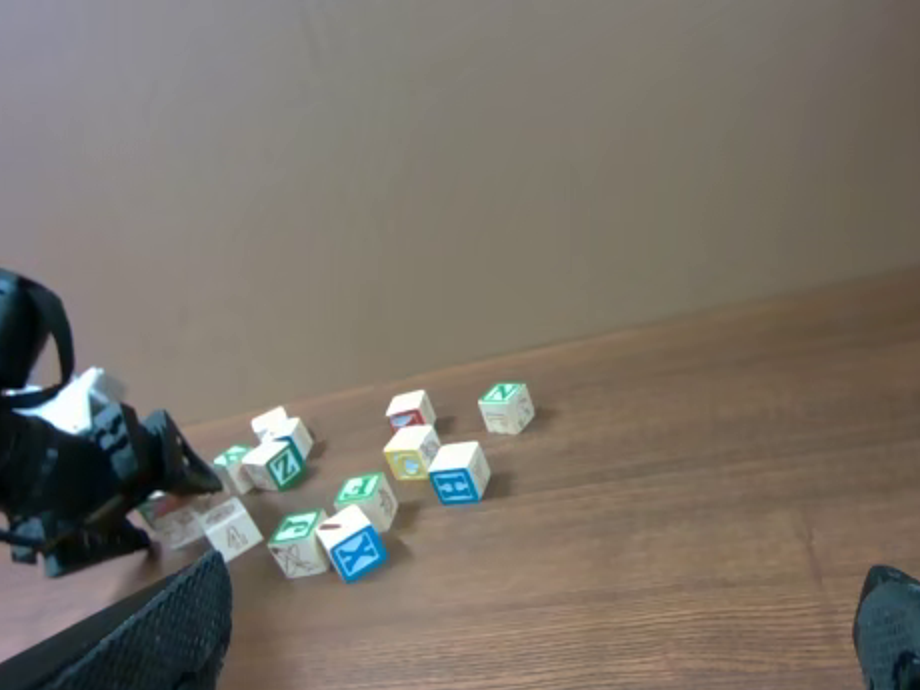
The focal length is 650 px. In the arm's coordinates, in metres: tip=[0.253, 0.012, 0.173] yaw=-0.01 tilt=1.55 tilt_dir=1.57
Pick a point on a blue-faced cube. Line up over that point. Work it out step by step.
Blue-faced cube: pixel (459, 469)
Spot straight below the gripper: below the picture
Error right in the picture ≈ -0.105 m
Error up in the picture ≈ 0.292 m
Picture right, in the arm's axes = (cos(yaw), sin(yaw)) = (cos(-0.01), sin(-0.01)) = (1.000, -0.010)
Picture up, in the arm's axes = (-sin(yaw), cos(yaw)) = (0.010, 1.000)
Move = error right × picture right + error up × picture up = -0.105 × (1.000, -0.010) + 0.292 × (0.010, 1.000) = (-0.102, 0.293) m
New position = tip + move = (0.253, 0.012) + (-0.102, 0.293) = (0.151, 0.305) m
Distance to move = √((-0.102)² + 0.293²) = 0.310 m
Lined up already (within 0.02 m)? 0.310 ≥ 0.02, so no
